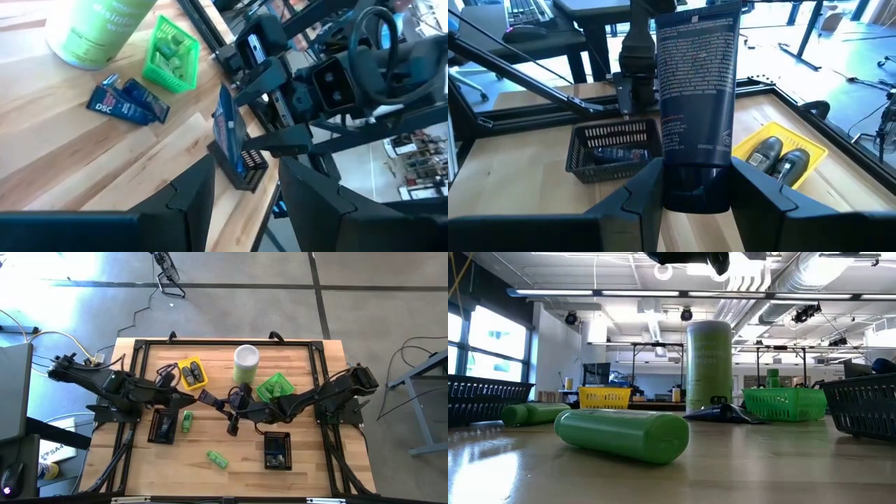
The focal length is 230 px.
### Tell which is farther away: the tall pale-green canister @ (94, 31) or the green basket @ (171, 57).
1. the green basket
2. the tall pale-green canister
1

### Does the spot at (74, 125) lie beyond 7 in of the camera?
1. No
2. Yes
2

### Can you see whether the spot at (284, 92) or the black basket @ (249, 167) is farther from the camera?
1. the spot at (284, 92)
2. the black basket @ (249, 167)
2

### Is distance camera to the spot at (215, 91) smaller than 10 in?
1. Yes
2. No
2

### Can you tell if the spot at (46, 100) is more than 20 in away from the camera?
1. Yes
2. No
2

